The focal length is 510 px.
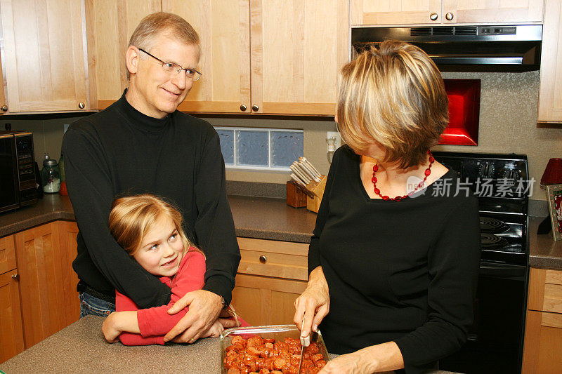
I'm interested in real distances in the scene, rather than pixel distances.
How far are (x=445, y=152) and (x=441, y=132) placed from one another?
5.26 ft

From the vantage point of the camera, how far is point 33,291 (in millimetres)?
2666

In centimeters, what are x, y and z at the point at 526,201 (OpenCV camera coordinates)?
(123, 7, 256)

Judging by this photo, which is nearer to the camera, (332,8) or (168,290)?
(168,290)

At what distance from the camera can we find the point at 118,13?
9.33 feet

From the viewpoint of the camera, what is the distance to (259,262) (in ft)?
8.27

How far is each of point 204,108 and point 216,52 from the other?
0.31 metres

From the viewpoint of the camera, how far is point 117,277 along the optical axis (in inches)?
51.6

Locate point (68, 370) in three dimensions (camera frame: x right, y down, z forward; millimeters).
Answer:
(-454, 393, 1092)

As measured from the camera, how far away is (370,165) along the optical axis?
55.8 inches

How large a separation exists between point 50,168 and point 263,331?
2507mm

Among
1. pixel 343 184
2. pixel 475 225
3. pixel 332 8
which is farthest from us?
pixel 332 8

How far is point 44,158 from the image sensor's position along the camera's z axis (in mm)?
3305

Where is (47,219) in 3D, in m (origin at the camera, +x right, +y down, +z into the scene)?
(-1.24, 0.17, 2.71)

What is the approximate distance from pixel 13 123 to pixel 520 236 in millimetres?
2981

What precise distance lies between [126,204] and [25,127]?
241 cm

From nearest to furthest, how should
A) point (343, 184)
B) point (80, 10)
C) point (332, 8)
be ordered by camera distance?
1. point (343, 184)
2. point (332, 8)
3. point (80, 10)

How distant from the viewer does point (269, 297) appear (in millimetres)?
2541

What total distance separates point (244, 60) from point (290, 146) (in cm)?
65

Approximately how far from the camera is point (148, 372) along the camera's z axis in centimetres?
109

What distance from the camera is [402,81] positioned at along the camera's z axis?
3.69 feet

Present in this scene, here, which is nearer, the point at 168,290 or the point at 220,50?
the point at 168,290

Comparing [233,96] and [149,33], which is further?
[233,96]
